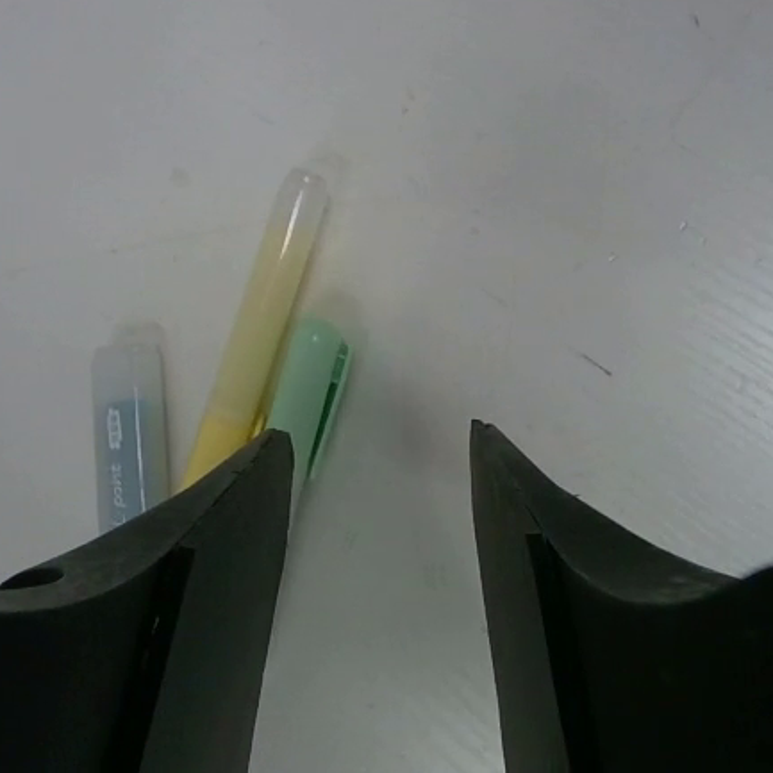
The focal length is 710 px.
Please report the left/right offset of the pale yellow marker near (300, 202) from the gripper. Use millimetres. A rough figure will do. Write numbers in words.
Left: twenty-seven millimetres.
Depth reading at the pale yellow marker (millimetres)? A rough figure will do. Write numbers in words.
Two hundred twenty-four millimetres.
